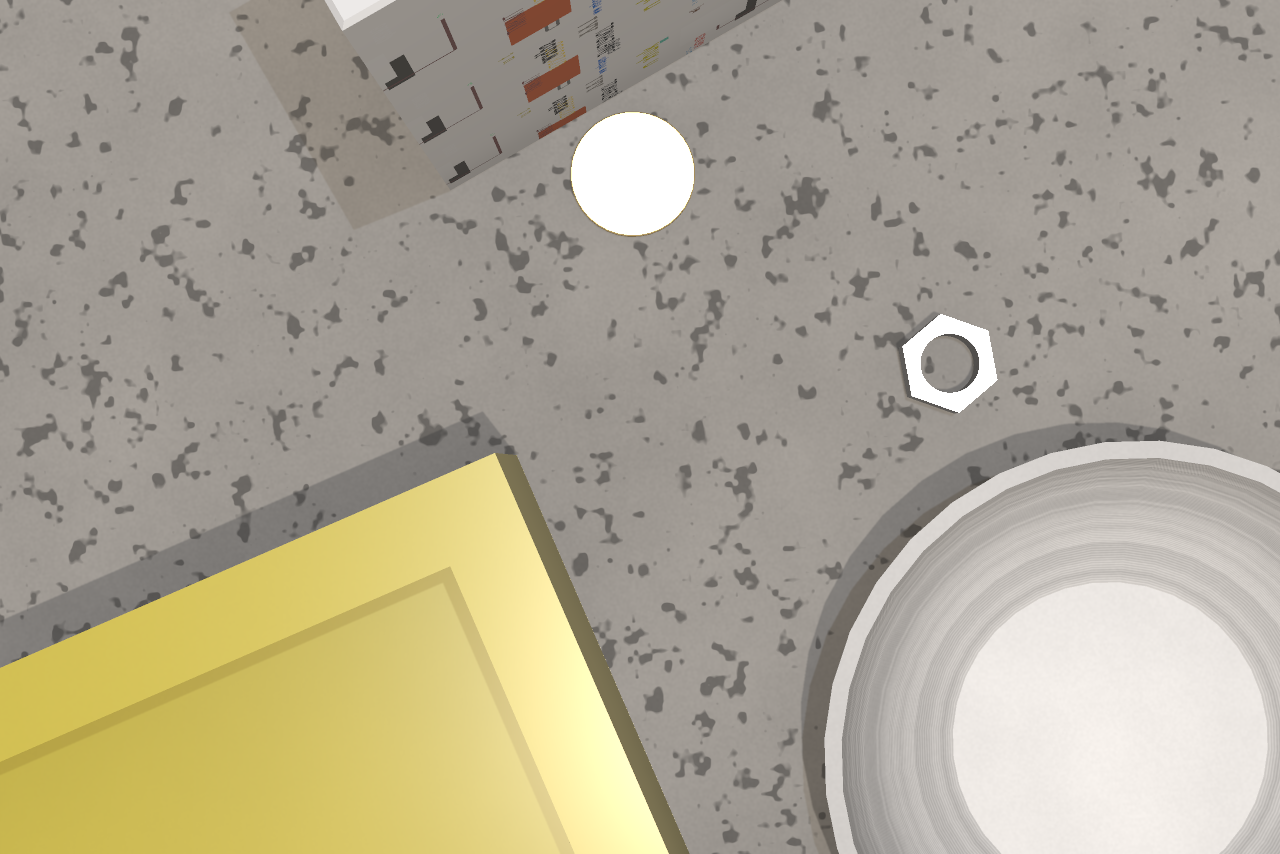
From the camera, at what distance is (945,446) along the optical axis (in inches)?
19.51

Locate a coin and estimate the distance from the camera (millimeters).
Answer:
(632, 174), 494 millimeters

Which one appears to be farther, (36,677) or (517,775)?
(517,775)

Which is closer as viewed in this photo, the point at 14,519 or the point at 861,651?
the point at 861,651

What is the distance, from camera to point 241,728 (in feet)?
1.613

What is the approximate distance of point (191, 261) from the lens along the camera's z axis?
496 mm

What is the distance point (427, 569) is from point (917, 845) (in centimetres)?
11.7

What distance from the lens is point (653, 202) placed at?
1.622 ft

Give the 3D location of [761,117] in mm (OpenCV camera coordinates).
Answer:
(23, -58, 497)

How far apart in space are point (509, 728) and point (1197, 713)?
0.128 meters

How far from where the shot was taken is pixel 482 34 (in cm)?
36.5

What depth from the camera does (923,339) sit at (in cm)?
48.7

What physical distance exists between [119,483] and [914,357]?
15.0 centimetres

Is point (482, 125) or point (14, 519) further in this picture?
point (14, 519)

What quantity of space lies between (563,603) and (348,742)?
3.15 inches

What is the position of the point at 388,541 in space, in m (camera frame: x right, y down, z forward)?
(-0.040, 0.018, 0.420)

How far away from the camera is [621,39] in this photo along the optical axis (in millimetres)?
436

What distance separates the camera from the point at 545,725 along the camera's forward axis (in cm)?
42.0
